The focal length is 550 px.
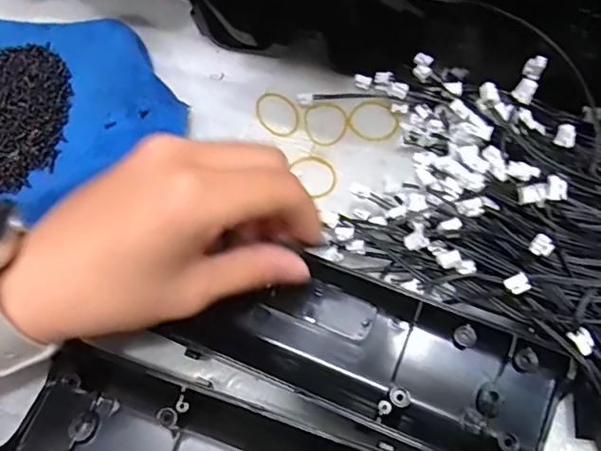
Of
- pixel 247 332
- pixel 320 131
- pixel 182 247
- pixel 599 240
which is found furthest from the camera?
pixel 320 131

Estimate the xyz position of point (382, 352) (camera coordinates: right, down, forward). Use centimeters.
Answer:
(4.1, 6.4, 27.9)

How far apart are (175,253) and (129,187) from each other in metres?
0.03

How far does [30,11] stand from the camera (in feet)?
1.29

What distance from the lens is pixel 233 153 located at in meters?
0.22

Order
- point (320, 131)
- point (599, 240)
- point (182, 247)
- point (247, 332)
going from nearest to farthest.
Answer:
point (182, 247) → point (599, 240) → point (247, 332) → point (320, 131)

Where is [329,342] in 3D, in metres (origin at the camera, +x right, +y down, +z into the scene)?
(0.015, 0.060, 0.284)

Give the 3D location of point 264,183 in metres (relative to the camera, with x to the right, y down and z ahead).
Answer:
(-0.014, -0.016, 0.214)

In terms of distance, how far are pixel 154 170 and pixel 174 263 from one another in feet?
0.12

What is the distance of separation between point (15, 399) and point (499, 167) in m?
0.27

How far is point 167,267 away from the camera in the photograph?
204 millimetres

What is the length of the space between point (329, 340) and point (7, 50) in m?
0.28

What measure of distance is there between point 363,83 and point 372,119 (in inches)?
1.00

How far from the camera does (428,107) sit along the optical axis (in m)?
0.34

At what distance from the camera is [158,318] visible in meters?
0.22

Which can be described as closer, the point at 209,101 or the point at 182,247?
the point at 182,247

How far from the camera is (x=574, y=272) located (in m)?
0.26

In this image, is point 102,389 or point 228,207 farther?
point 102,389

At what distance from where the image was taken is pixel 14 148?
1.093 ft

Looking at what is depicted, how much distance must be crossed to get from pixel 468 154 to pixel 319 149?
91mm

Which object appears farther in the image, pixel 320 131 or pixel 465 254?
pixel 320 131

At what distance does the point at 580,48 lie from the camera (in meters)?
0.28

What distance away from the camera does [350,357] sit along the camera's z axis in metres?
0.28
